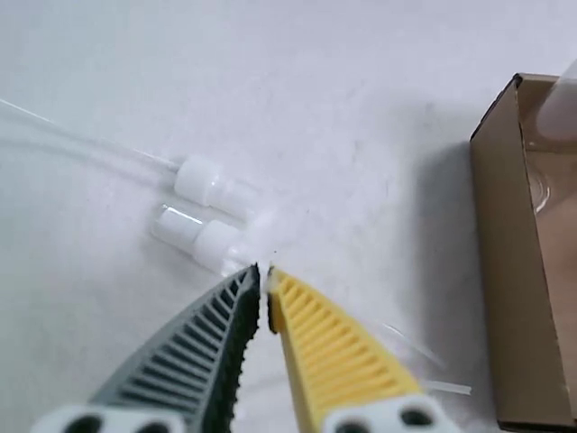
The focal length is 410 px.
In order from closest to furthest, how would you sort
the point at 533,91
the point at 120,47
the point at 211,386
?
the point at 211,386
the point at 533,91
the point at 120,47

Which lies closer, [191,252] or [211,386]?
[211,386]

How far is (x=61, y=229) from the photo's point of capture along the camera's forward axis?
0.722 feet

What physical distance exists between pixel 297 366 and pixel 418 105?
0.208 meters

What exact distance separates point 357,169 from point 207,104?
10.5 cm

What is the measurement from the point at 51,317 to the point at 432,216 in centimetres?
20.0

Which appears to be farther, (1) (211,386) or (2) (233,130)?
(2) (233,130)

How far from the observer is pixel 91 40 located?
29.0cm

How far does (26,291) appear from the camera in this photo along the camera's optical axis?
20.4 cm

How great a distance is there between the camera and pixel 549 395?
0.507 feet

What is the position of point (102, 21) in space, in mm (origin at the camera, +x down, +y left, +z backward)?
(-146, 137, -299)

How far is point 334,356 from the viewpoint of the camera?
99 mm

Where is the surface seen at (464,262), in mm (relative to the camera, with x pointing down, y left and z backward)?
(22, -91, -211)

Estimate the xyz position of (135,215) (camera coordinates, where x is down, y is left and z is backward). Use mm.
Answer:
(-3, 84, -224)

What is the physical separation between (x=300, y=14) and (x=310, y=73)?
58mm

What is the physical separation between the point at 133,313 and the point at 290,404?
86 millimetres

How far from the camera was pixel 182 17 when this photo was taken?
29.9 cm

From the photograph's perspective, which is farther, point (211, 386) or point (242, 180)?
point (242, 180)

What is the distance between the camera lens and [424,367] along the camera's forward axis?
18.7cm

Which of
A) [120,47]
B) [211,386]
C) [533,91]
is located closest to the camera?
[211,386]

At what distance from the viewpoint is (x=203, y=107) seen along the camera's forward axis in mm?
259

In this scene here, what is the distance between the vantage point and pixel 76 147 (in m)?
0.246

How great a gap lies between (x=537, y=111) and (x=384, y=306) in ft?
0.424
